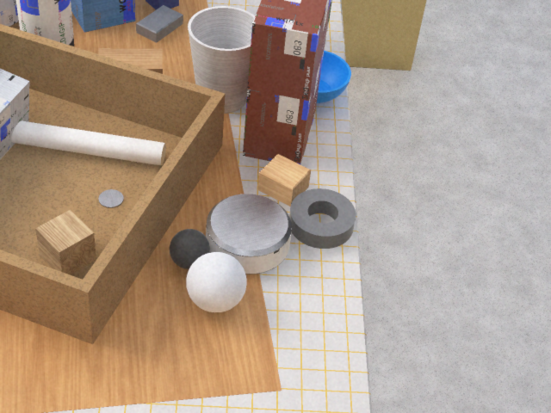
Question: The ball at (216, 282) from the can at (250, 231), distance?
Answer: Just about 8.6cm.

Question: From the camera, how far is the spot at (49, 11)?
Answer: Estimated at 107.9cm.

Question: depth of the ball at (216, 282)
Answer: Looks like 88.3cm.

Question: Straight-line distance, the box at (284, 77) to the spot at (177, 87)?
Answer: Around 12.4cm, point to point.

Question: Find the distance between the spot at (195, 248) and the spot at (498, 372).
Answer: About 128.7cm apart.

Question: What is the distance between the camera and the box at (284, 77)?
Answer: It's 98.8cm away.

